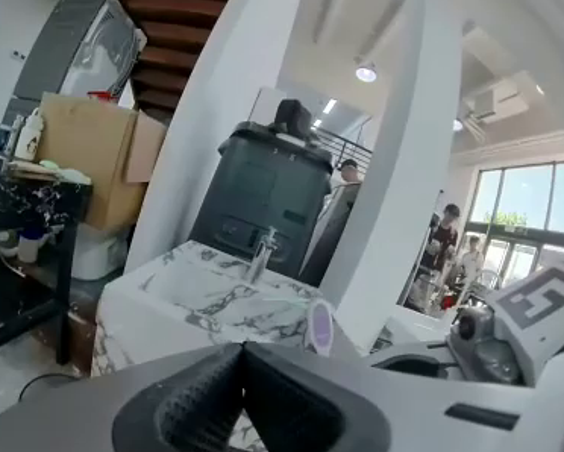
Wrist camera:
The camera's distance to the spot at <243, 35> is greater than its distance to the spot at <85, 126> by 389 mm.
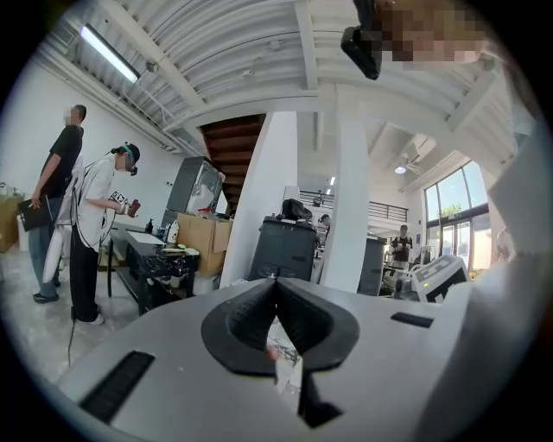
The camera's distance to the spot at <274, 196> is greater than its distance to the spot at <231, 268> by 862 mm.
